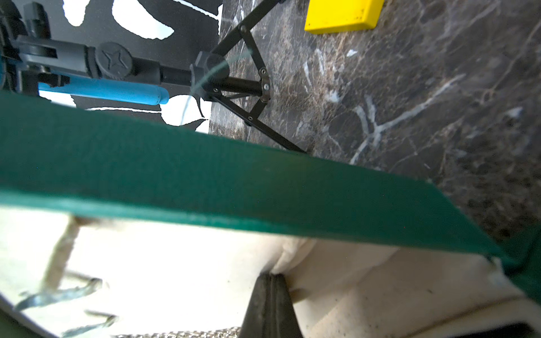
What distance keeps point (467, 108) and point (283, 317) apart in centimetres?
12.5

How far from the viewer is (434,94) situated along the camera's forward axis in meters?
0.104

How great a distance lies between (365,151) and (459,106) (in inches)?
2.08

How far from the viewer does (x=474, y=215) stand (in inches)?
3.72

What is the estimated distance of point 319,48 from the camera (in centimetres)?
16.8

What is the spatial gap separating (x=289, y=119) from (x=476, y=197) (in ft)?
0.513

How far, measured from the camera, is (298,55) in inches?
7.52

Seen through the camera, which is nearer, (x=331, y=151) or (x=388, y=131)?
(x=388, y=131)

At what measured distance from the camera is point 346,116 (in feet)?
0.492

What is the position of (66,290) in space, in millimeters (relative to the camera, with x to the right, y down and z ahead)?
(-76, 41, 71)

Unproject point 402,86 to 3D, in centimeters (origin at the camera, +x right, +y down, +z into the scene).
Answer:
(8.3, -5.0, 11.7)

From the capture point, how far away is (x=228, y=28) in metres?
0.326

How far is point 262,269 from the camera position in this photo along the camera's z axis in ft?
0.270

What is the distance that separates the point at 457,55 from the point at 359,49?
2.31 inches

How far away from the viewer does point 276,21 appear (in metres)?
0.215

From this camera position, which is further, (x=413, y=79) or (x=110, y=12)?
(x=110, y=12)

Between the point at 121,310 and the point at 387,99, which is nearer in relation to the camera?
the point at 121,310

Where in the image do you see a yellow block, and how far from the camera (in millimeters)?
(343, 14), 131 millimeters
